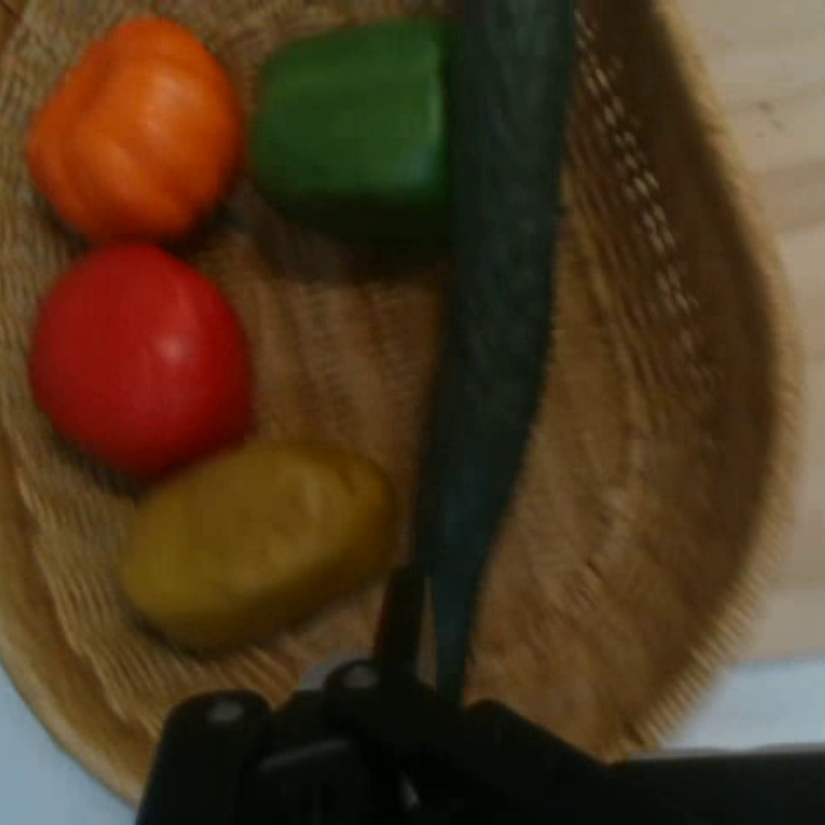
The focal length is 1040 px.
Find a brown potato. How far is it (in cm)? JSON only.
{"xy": [258, 543], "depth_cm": 32.9}
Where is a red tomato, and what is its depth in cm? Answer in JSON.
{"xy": [138, 358], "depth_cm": 33.0}
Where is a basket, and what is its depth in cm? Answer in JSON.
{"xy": [722, 430], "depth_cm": 32.6}
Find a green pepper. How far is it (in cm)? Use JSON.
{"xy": [353, 131], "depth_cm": 33.5}
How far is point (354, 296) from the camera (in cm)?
39.0
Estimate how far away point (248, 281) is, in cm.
39.9
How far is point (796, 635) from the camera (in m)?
0.348
